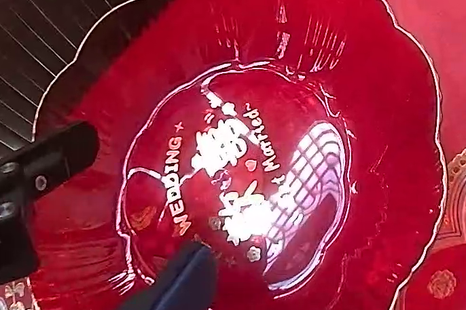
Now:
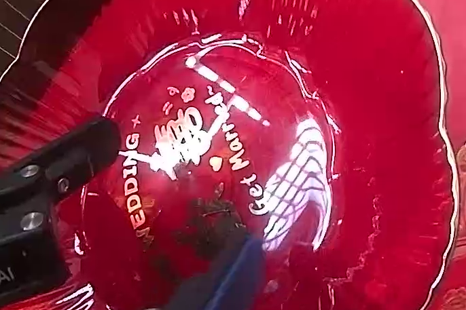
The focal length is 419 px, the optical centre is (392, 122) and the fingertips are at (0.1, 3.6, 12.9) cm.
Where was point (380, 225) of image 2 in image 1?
[387, 214]
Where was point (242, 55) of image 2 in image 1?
[276, 79]
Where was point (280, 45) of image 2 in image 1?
[310, 74]
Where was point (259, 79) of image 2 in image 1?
[290, 99]
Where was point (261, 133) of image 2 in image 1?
[291, 143]
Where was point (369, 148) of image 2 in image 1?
[378, 157]
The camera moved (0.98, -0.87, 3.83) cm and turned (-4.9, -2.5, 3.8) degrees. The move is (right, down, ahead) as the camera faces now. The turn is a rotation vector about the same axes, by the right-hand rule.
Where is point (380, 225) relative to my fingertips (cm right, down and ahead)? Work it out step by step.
In image 1: (387, 214)
Lens distortion: small
Without the rotation = (387, 214) rotated by (4.9, 2.5, -3.8) degrees = (410, 177)
Parallax in y = 177 - 225 = -48 px
Pixels from centre = 177 - 122 = 55 px
Depth = (focal length * move down - pixels from centre * move ahead) / parallax = (419 * (-0.87) - 55 * 3.83) / (-48) = (-364.53 - 210.65) / (-48) = -575.18 / (-48) = 12.0 cm
Right of the camera = (x - centre x) * depth / focal length = (380 - 392) * 12.0 / 419 = -0.3 cm
Down from the camera = (y - centre y) * depth / focal length = (225 - 122) * 12.0 / 419 = 2.9 cm
From the fingertips = (right, down, depth) - fingertips = (-0.3, 2.9, 12.0) - (0.1, 3.6, 12.9) = (-0.4, -0.7, -0.9) cm
If I closed now, would that point be between the fingertips? yes
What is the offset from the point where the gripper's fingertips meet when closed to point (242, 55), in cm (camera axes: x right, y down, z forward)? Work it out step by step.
In image 1: (276, 79)
Lens distortion: small
Without the rotation = (276, 79) rotated by (4.9, 2.5, -3.8) degrees = (290, 50)
Parallax in x = 290 - 242 = 48 px
Pixels from centre = 290 - 392 = -102 px
Depth = (focal length * move right - pixels from centre * move ahead) / parallax = (419 * 0.98 - (-102) * 3.83) / 48 = (410.62 - (-390.66)) / 48 = 801.28 / 48 = 16.7 cm
Right of the camera ≈ -6.3 cm
Down from the camera ≈ -2.8 cm
From the fingertips = (right, down, depth) - fingertips = (-6.3, -2.8, 16.7) - (0.1, 3.6, 12.9) = (-6.4, -6.4, 3.8) cm
If I closed now, would that point be between the fingertips? no
